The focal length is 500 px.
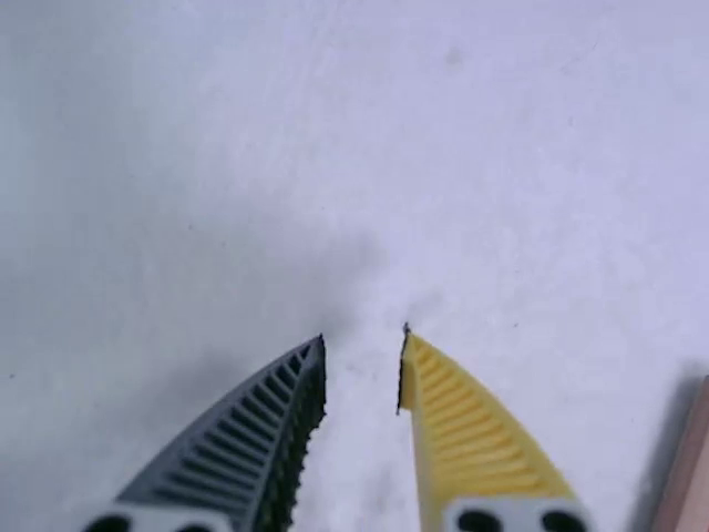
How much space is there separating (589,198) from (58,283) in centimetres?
16.1

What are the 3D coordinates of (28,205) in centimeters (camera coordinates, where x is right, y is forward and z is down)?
(-9.5, 14.7, -1.8)

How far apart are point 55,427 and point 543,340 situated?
0.14 m

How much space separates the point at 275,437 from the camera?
0.303ft

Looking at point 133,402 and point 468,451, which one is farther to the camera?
point 133,402

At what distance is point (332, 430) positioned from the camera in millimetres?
145

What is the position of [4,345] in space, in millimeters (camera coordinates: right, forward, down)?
(-99, 142, 22)

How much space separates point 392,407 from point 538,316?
52 mm

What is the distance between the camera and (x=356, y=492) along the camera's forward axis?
5.68 inches

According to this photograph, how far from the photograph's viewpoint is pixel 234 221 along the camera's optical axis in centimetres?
14.9

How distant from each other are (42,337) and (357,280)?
0.09 meters

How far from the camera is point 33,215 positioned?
0.15m

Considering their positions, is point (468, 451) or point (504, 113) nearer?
point (468, 451)

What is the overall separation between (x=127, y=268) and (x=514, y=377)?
11.8 cm

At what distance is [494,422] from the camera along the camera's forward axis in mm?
101

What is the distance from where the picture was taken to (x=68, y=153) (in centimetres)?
14.8

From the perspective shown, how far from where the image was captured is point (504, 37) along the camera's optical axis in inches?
6.24

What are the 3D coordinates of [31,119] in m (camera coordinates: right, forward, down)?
(-0.096, 0.149, -0.044)

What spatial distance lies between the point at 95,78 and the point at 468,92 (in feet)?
0.37

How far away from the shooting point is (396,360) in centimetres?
14.8

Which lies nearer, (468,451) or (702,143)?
(468,451)
